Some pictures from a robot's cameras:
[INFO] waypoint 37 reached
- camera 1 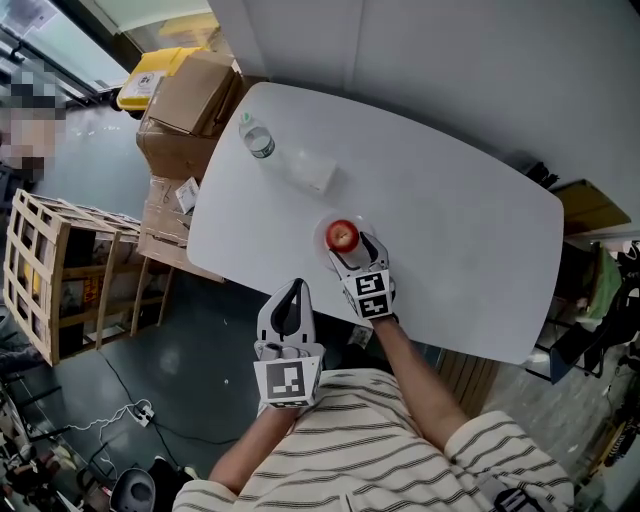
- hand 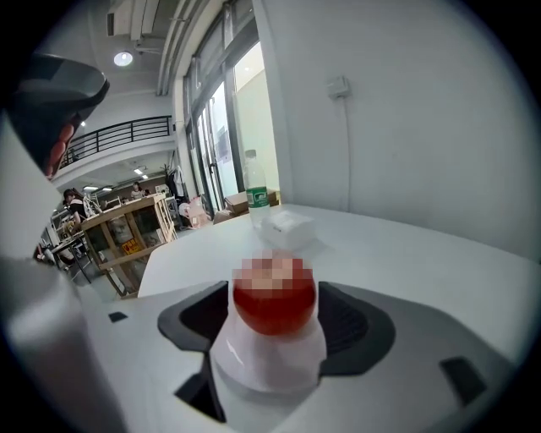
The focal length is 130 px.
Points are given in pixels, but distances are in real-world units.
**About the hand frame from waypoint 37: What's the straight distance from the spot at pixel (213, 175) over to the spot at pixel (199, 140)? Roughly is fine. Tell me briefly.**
Just about 105 centimeters.

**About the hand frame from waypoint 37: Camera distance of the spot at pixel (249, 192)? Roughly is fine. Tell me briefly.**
Approximately 34 centimeters.

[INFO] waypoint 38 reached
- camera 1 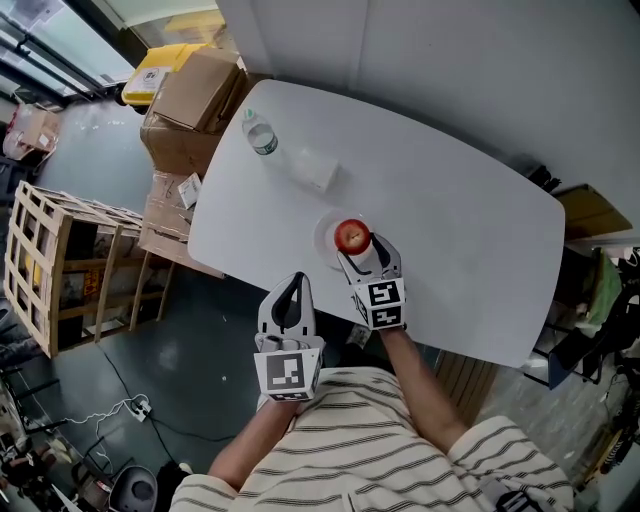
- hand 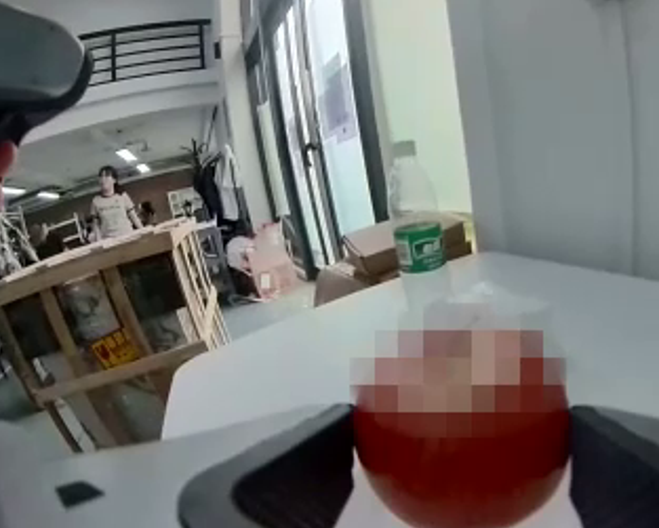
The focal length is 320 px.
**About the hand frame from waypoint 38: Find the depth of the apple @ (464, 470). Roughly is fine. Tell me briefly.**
7 centimeters from the camera.

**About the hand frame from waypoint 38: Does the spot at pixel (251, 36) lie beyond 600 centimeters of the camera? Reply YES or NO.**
NO

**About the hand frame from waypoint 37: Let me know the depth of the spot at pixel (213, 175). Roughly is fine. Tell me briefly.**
208 centimeters or so.

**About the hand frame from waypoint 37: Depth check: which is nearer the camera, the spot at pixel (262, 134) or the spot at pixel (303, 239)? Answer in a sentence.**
It looks like the spot at pixel (303, 239) is nearer.

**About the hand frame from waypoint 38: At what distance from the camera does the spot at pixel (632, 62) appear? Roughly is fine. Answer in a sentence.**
It's 27 centimeters away.

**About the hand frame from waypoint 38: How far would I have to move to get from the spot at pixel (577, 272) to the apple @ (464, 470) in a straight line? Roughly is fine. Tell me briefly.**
Around 47 centimeters, point to point.

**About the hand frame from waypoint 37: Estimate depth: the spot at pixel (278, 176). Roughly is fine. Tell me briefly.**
Approximately 68 centimeters.

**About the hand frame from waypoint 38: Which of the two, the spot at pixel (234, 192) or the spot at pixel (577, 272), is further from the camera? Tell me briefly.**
The spot at pixel (234, 192), I'd say.

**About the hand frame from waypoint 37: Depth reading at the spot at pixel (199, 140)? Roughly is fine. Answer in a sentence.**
I'd estimate 229 centimeters.

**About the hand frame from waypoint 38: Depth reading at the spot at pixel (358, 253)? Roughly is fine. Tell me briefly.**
Looks like 67 centimeters.

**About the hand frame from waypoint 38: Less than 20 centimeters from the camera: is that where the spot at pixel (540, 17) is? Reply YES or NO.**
NO

